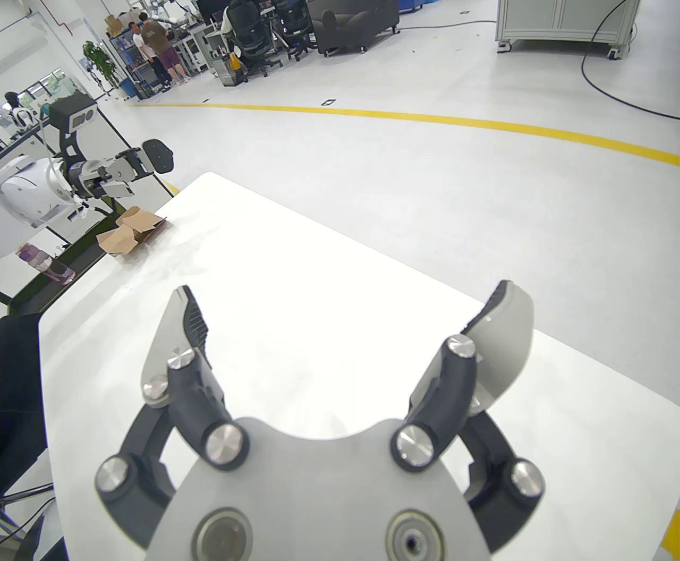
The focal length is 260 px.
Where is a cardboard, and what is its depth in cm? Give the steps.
Location: (135, 222)
Edge pixels: (105, 251), (150, 212)
Apparent size = sqrt((150 - 105)^2 + (251 - 212)^2) = 60 px
True size ≈ 13.3 cm
Distance = focal length * true size / apparent size = 260 * 13.3 / 60 = 57.6 cm
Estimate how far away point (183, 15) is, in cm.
250.3
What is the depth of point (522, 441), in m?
0.220
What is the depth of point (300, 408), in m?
0.297
